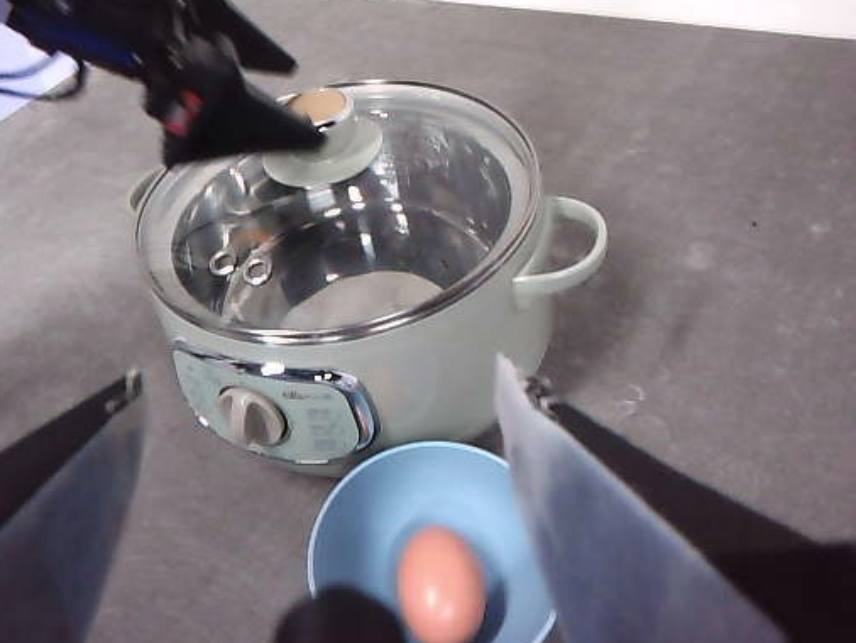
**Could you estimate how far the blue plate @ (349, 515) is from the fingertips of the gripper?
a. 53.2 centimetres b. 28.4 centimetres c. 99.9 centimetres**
b

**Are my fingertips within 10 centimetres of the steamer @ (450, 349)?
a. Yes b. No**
b

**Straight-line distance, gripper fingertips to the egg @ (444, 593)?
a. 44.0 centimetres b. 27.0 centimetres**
b

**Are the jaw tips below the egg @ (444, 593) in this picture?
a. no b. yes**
a

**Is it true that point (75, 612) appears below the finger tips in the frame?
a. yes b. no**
a

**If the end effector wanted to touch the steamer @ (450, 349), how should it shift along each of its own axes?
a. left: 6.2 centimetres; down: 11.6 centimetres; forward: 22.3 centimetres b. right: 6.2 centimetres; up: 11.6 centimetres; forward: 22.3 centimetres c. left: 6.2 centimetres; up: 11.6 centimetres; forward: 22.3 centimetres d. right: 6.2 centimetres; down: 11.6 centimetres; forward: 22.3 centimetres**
d

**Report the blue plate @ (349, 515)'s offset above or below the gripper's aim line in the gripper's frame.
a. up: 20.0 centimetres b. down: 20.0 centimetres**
b

